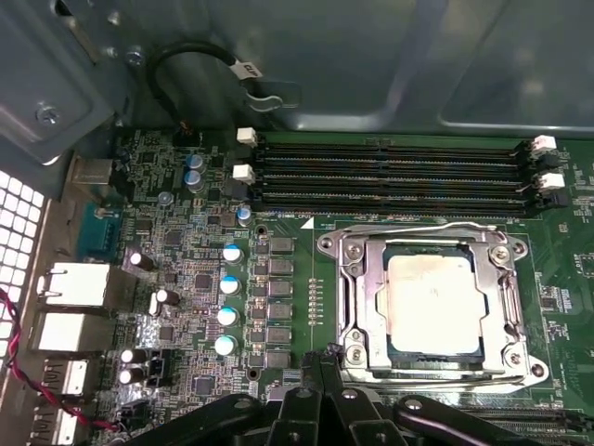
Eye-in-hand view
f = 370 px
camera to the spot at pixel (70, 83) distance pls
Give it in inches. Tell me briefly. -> The depth is 4.9 inches.
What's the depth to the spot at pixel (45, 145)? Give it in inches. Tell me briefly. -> It's roughly 5.3 inches from the lens.
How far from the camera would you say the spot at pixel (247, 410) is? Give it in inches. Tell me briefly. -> 3.9 inches or so.
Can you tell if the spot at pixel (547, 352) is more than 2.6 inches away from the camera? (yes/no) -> yes
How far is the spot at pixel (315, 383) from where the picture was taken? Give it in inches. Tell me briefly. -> The depth is 4.9 inches.
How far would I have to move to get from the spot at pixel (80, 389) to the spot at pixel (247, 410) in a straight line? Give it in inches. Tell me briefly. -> roughly 3.5 inches
